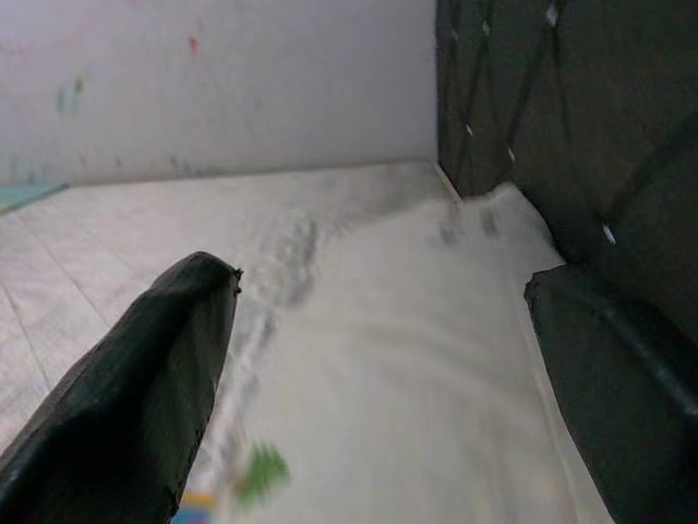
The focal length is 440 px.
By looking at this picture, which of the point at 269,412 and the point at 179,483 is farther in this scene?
the point at 269,412

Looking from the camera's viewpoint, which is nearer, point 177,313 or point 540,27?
point 177,313

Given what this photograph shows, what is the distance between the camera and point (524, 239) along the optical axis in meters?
0.41

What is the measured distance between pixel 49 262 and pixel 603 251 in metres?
0.99

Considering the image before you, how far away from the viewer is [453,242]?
0.40 meters

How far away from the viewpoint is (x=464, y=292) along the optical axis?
1.069 feet

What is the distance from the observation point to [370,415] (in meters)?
0.26

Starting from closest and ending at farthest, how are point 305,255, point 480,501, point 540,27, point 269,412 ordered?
point 480,501, point 269,412, point 540,27, point 305,255

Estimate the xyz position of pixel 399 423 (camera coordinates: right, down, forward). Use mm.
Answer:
(27, 88, 243)

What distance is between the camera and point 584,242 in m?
0.44

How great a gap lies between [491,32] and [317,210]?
0.53m

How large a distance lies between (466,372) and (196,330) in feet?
0.69

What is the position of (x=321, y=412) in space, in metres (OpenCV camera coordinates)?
(-0.018, 0.094, 0.276)

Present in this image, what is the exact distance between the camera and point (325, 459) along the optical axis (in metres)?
0.25

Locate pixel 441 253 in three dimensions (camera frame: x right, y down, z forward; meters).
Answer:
(0.078, -0.005, 0.384)

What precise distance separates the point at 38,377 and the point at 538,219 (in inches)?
25.07

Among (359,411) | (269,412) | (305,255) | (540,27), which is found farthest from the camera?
(305,255)

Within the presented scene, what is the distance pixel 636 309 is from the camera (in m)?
0.07

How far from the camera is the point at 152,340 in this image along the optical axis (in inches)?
2.59

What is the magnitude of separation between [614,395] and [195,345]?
0.07 metres

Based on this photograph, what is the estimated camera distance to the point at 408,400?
9.96 inches

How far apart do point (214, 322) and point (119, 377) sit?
0.03 meters

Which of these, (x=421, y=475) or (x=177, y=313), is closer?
(x=177, y=313)
